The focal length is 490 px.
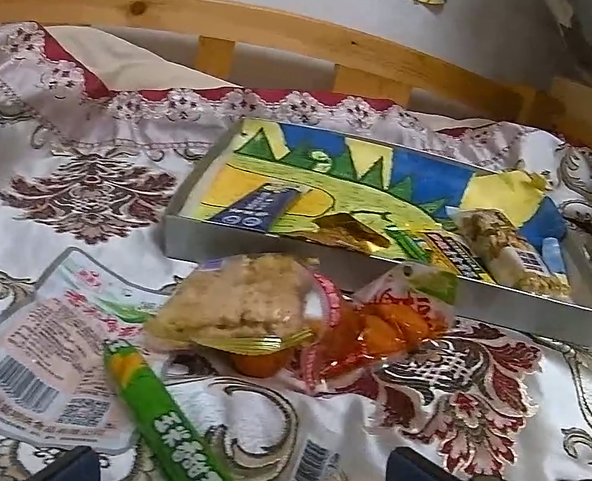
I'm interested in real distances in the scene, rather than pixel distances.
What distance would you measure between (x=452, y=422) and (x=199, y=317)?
13.7 centimetres

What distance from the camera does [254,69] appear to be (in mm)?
622

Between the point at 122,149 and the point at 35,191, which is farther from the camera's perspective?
the point at 122,149

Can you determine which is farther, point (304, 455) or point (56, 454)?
point (304, 455)

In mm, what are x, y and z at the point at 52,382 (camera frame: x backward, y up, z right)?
(-199, -63, -113)

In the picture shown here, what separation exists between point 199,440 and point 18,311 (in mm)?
125

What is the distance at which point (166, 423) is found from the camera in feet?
0.541

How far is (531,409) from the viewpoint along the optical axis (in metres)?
0.251

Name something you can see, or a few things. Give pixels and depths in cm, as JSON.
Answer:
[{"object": "wooden bed rail", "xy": [239, 27], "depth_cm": 58.8}, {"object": "white flat packet", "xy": [41, 357], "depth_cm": 20.4}, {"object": "shallow grey tray", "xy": [533, 310], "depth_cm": 32.4}, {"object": "orange-red packet", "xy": [377, 338], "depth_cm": 26.3}, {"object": "green corn sausage stick", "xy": [196, 462], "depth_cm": 15.2}, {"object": "rice cracker packet", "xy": [232, 299], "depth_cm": 25.1}]

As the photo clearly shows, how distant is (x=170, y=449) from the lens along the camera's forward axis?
0.513 feet

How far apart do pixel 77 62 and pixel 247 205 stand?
25.9 centimetres

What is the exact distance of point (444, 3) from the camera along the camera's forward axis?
27.36 inches

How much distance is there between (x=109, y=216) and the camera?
36.8 cm

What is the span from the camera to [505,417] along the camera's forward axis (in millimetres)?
238

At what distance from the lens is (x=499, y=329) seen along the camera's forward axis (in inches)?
12.73

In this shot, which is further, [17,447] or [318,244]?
[318,244]

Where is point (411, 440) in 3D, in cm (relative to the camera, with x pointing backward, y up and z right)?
(-20.9, -9.1, 5.6)

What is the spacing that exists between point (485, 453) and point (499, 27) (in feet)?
2.439
